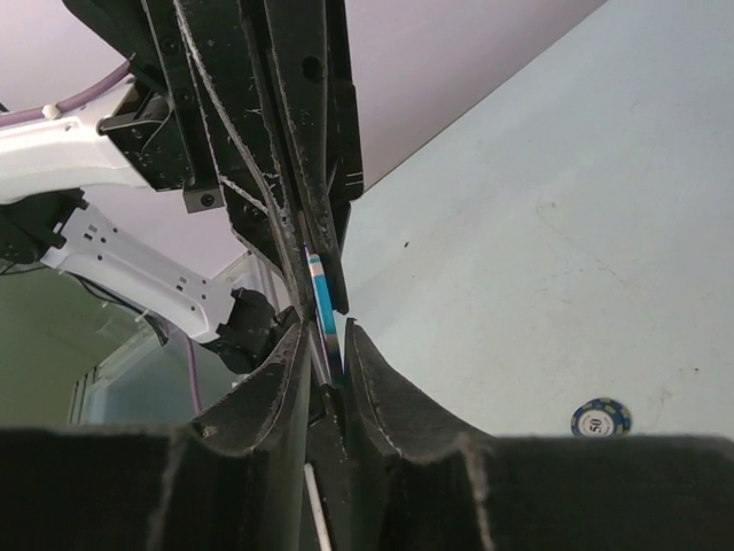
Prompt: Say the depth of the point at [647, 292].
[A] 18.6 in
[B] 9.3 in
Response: [A]

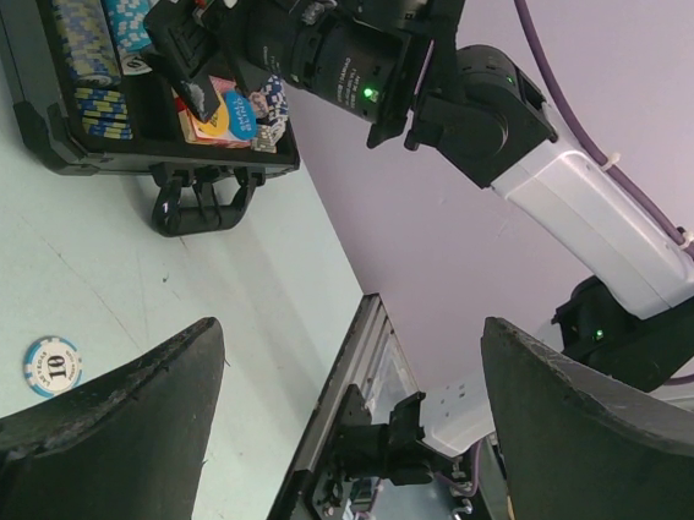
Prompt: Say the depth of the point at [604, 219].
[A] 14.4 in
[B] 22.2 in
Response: [A]

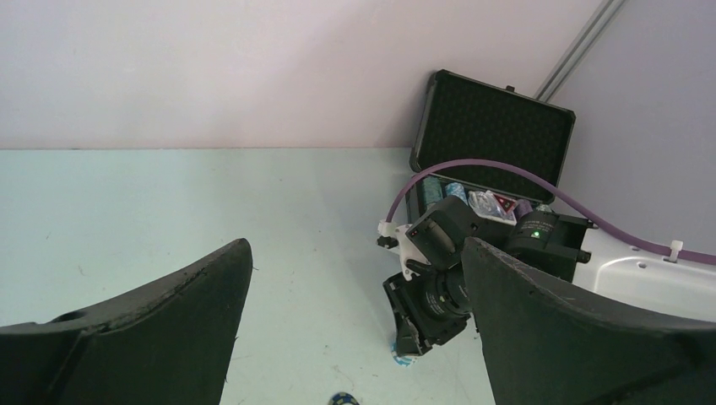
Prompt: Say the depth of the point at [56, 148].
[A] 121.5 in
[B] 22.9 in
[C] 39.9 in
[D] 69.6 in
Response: [B]

